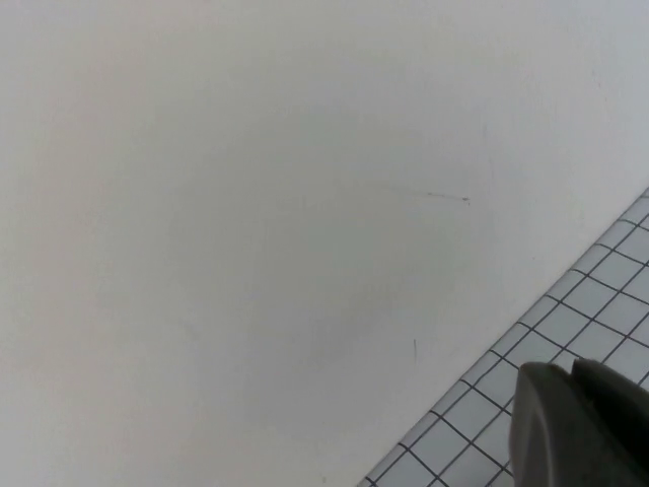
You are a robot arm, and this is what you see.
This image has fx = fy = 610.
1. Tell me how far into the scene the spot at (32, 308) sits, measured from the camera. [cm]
34.5 centimetres
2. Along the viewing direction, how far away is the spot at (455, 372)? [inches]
24.1 inches
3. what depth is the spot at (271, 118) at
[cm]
37.5 centimetres
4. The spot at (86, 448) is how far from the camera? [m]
0.416 metres
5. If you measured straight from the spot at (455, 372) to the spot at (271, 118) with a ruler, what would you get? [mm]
354 millimetres
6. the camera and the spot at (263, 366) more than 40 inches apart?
no
